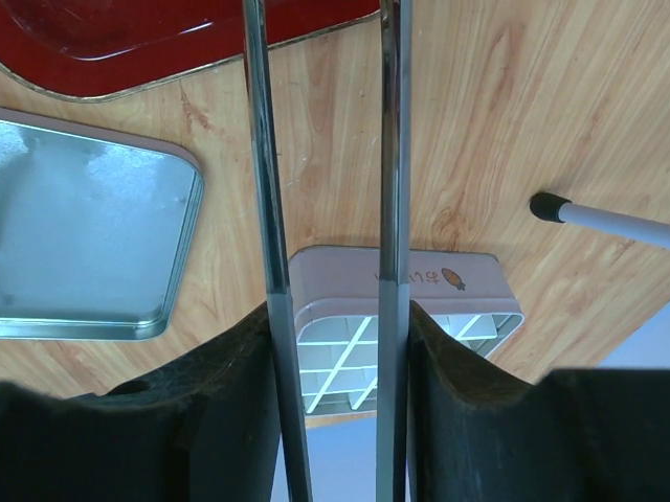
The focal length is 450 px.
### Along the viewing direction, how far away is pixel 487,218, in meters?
Seen from the camera, pixel 487,218 lies at a depth of 0.329 meters.

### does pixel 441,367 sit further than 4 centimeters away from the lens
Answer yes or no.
yes

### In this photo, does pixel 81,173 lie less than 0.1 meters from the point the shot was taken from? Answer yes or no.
no

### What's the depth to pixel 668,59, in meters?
Seen from the camera, pixel 668,59 lies at a depth of 0.243 meters.

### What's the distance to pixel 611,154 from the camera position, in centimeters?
The camera is separated from pixel 611,154 by 29.7 centimeters.

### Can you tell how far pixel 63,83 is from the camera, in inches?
The z-distance from the camera to pixel 63,83 is 7.3 inches.

